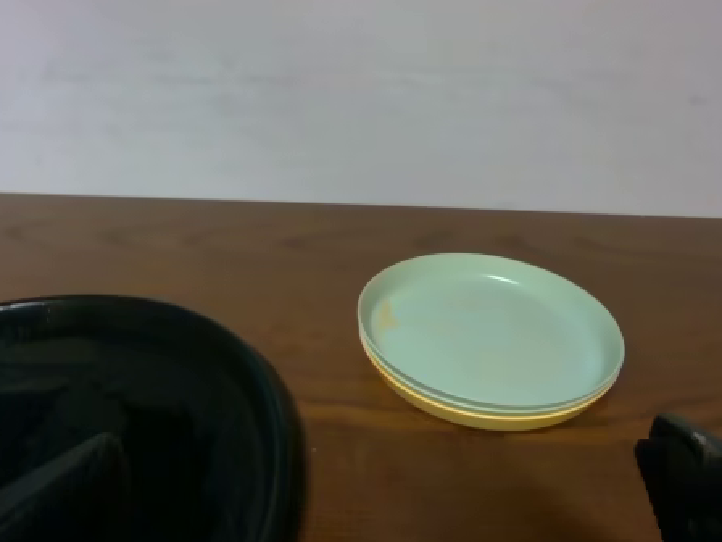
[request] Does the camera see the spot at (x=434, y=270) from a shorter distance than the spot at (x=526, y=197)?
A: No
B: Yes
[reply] B
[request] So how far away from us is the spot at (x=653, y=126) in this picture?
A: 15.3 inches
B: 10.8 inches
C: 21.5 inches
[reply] C
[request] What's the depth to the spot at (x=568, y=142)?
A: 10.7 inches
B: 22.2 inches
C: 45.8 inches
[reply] B
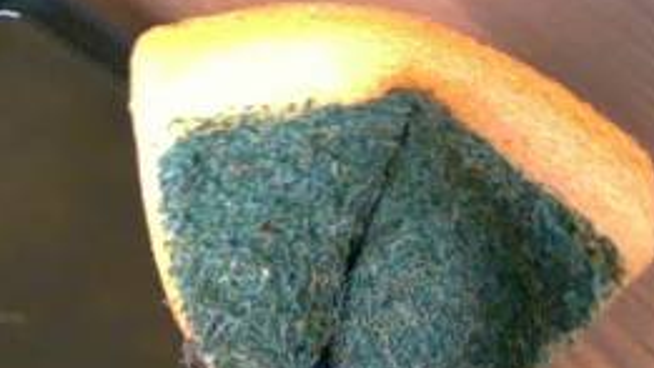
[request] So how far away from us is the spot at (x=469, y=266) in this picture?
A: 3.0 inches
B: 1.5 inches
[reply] A
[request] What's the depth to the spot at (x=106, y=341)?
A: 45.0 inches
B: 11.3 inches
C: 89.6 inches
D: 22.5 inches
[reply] B
